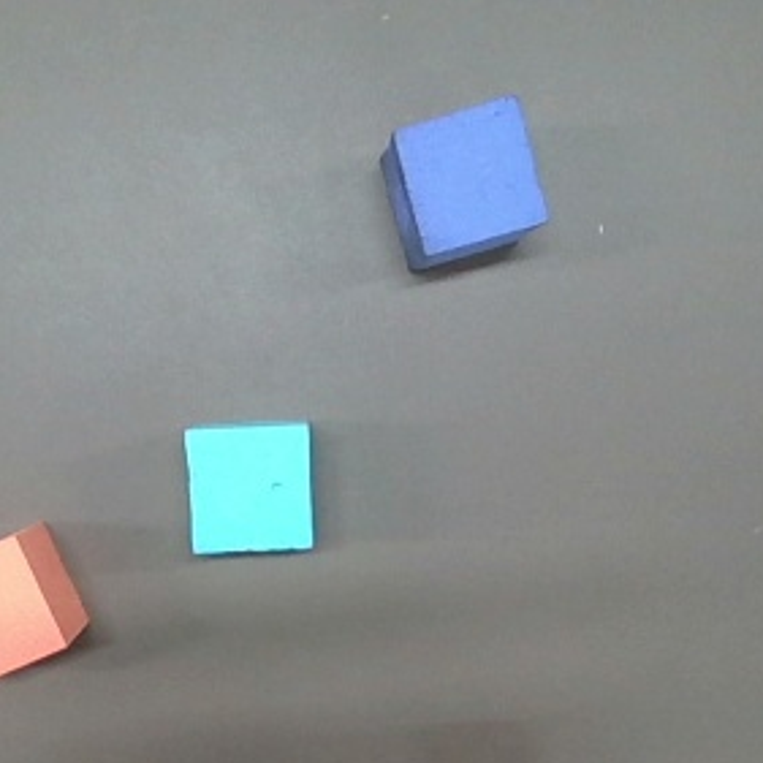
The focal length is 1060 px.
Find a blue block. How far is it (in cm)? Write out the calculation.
Location: (457, 172)
Opposite edges: (444, 116), (482, 249)
Apparent size = √((482 − 444)² + (249 − 116)²) = 138 px
Physical size ≈ 6.2 cm
Distance = focal length × physical size / apparent size = 1060 × 6.2 / 138 = 47.6 cm
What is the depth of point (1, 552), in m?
0.502
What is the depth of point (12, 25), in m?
0.526
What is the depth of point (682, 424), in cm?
54.9
